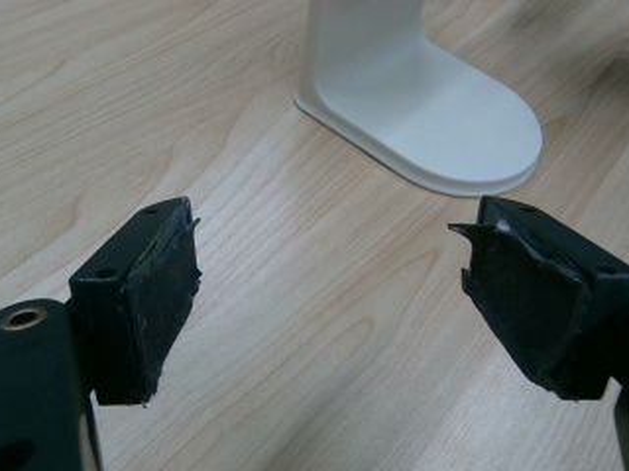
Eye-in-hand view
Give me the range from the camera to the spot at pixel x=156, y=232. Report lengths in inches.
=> 3.4
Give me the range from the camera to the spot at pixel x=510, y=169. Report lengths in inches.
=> 8.6
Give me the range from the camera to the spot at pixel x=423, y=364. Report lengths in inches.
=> 6.5
